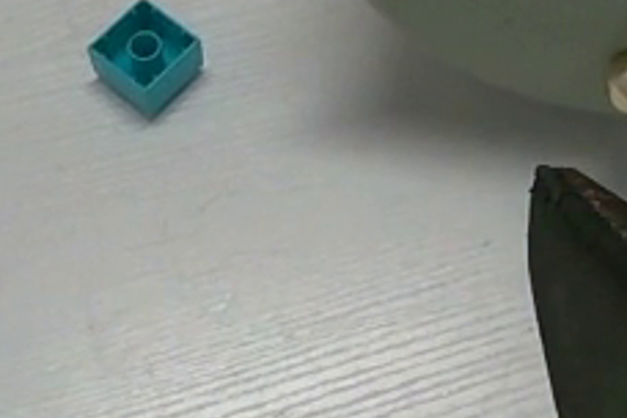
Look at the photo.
Prompt: Given a 4 inches finger opening, is the small teal brick at (141, 59) narrow enough? Yes or no?
Response: Yes

Prompt: To place the small teal brick at (141, 59) at the horizontal centre of the image, should we move it left or right?
Response: Right

